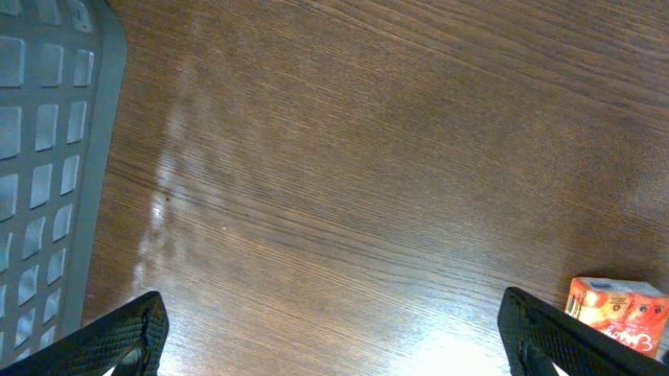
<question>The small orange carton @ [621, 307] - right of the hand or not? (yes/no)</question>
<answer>yes</answer>
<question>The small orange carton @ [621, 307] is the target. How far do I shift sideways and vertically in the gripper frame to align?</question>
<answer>19.5 centimetres to the right, 10.1 centimetres down</answer>
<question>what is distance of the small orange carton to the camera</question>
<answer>22.9 centimetres</answer>
